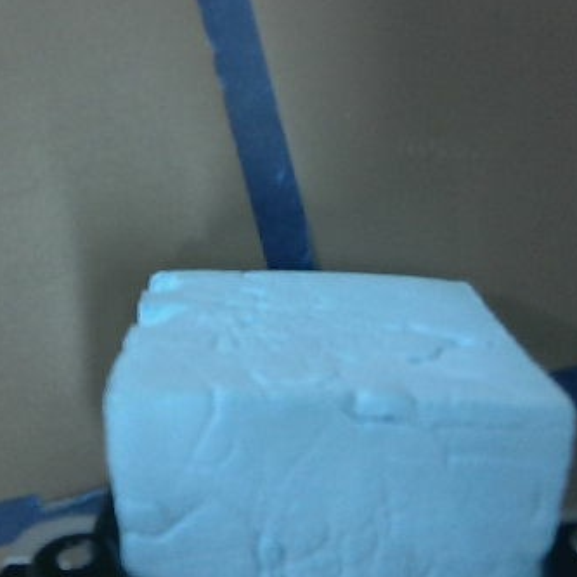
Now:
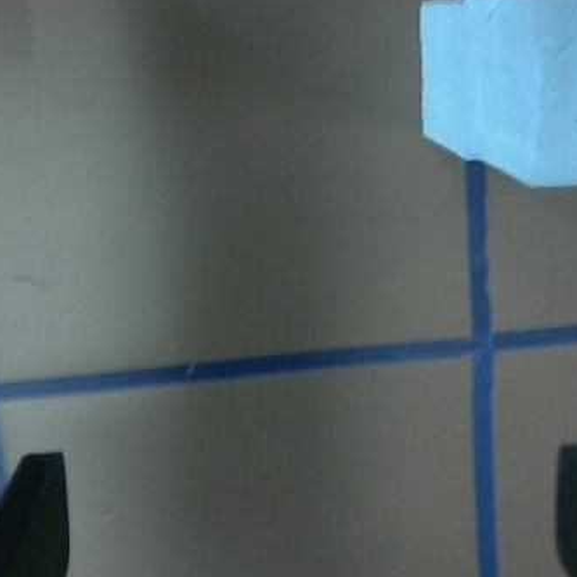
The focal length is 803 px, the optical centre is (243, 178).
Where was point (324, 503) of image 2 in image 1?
out of view
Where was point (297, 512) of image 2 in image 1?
out of view
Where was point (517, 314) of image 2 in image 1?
out of view
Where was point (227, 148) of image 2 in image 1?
out of view
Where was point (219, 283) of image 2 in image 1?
out of view
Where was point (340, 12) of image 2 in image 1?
out of view
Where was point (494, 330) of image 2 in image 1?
out of view
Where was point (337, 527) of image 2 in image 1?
out of view
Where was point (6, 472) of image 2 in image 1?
out of view
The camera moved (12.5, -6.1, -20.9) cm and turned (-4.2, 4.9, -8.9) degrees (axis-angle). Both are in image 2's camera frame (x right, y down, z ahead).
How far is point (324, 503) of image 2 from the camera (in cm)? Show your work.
In image 1: out of view, so can't triangulate
Depth by eye: about 40.3 cm
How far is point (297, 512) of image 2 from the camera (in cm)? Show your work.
In image 1: out of view, so can't triangulate
Depth by eye: about 40.3 cm
